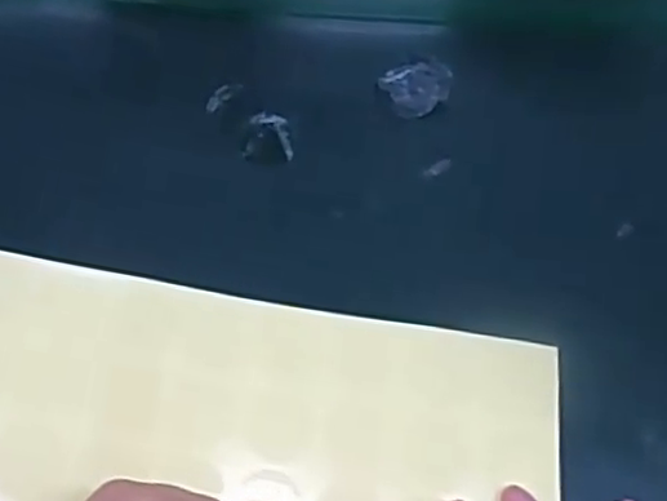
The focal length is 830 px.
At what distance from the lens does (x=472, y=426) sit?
1.017 ft

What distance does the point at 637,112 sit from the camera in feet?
1.310

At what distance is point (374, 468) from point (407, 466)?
0.036ft

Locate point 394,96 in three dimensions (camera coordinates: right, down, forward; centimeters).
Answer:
(2.5, -6.6, 35.3)

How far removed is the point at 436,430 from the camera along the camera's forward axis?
0.311m

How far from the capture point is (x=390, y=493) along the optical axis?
0.298m

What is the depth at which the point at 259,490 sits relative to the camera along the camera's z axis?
11.57 inches

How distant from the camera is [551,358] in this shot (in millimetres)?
317

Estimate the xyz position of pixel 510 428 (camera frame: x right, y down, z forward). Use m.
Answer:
(0.059, 0.060, 0.308)

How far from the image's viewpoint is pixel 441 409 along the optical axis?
0.315 metres

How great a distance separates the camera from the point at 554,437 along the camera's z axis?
1.008 feet

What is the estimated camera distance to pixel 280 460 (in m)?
0.301

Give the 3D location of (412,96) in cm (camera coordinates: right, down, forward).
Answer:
(3.3, -6.6, 35.4)
